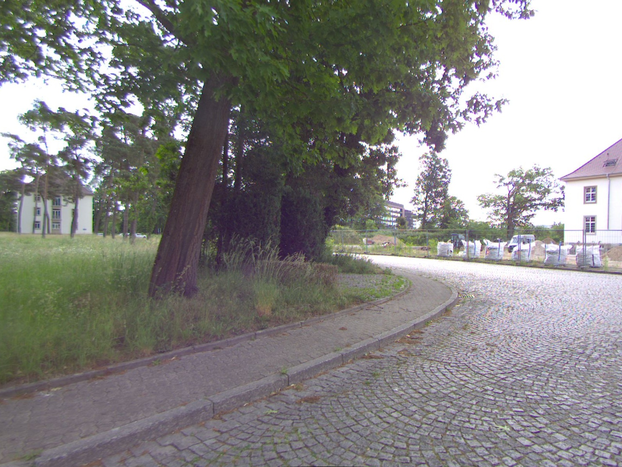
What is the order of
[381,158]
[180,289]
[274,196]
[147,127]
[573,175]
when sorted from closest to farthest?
[180,289] → [147,127] → [274,196] → [381,158] → [573,175]

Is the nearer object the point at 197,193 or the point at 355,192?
the point at 197,193

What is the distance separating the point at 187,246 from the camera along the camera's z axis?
6681 mm

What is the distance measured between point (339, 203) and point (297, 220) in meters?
9.29

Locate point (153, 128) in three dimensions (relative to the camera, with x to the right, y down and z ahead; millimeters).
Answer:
(-3078, -1981, 7649)

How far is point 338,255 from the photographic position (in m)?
17.4

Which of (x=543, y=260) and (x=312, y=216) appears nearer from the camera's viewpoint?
(x=312, y=216)

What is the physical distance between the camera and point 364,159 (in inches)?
865

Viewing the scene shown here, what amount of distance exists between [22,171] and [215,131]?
9624 centimetres

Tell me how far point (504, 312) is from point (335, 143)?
4.77 meters

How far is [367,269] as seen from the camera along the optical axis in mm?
15126

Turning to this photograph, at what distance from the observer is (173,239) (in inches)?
262

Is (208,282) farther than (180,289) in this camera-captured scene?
Yes

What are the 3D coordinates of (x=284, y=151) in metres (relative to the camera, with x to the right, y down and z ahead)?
(-0.65, -1.95, 9.51)

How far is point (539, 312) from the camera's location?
7.51 metres

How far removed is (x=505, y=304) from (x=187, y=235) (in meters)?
6.91

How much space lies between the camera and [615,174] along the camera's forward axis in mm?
46315

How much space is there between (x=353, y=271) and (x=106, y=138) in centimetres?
5503

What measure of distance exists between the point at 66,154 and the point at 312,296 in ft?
227

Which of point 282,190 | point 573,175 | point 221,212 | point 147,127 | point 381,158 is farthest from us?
point 573,175

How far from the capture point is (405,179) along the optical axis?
21220 millimetres

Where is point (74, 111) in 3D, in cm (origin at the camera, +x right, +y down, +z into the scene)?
(-355, -175, 592)

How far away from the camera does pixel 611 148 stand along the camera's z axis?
163 feet
